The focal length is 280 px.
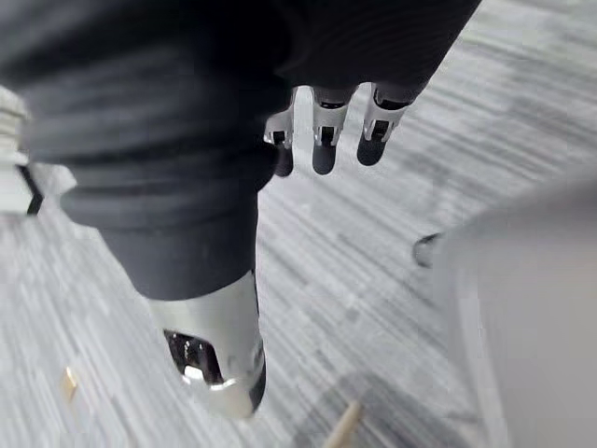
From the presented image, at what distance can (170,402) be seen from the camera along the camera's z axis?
850 millimetres

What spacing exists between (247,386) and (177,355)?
0.02 metres

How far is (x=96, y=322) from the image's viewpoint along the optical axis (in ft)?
3.58

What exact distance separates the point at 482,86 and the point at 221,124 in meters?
0.70

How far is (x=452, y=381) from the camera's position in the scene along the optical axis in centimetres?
52.0

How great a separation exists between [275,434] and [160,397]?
0.42 meters

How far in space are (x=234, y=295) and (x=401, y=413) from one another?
63.2 cm

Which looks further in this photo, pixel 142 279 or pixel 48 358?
pixel 48 358

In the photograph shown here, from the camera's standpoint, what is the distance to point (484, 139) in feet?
1.78

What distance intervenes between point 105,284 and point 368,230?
3.350 feet

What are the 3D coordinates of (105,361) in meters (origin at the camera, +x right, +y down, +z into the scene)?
(-0.681, 0.468, 1.034)

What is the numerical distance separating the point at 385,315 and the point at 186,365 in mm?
577

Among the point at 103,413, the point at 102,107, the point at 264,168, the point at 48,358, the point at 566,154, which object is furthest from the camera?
the point at 48,358

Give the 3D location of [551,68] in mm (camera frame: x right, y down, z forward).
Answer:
(485, -308, 508)

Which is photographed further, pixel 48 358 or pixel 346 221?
pixel 48 358

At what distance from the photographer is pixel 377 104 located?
0.13m

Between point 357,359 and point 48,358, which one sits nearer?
point 357,359

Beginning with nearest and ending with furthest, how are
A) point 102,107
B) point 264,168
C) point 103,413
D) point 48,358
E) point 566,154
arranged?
point 102,107 < point 264,168 < point 566,154 < point 103,413 < point 48,358

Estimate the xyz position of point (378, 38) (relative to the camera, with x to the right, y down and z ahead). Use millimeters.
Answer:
(16, -36, 52)

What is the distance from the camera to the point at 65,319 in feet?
3.97

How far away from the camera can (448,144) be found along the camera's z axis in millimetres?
572

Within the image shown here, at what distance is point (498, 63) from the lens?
548 mm

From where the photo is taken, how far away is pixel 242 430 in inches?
28.13
